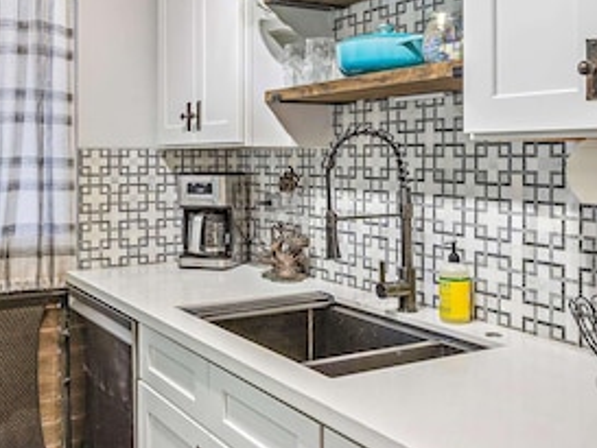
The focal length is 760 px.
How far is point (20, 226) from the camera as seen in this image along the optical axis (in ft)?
8.79

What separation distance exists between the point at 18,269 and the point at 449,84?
5.58 feet

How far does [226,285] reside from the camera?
2513 mm

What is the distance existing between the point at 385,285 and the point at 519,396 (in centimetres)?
69

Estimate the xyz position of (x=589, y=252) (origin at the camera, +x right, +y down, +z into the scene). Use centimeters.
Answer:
(63, 6, 167)

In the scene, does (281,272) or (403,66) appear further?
(281,272)

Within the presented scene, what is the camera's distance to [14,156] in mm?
2638

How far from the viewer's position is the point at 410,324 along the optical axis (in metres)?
1.96

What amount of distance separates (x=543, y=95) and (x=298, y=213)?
1.46m

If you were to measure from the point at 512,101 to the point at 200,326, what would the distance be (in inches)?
37.9

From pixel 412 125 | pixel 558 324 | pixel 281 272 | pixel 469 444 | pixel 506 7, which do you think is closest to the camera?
pixel 469 444

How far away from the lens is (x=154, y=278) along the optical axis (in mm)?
2652

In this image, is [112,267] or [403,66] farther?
[112,267]

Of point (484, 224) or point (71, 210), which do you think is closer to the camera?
point (484, 224)

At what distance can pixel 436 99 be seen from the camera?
204 centimetres

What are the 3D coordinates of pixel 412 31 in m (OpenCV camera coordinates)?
(0.32, -0.55, 2.10)

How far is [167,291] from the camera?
2.40 metres

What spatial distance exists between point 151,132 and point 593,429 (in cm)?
218

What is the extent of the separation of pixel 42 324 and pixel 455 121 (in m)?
1.69

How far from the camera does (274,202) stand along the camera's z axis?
285cm

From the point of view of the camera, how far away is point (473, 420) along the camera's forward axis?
4.13 ft

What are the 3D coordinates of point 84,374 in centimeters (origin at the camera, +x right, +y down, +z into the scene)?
(-74, 51, 268)

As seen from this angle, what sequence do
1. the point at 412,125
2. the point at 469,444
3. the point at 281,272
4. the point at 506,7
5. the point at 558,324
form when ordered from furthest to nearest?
1. the point at 281,272
2. the point at 412,125
3. the point at 558,324
4. the point at 506,7
5. the point at 469,444
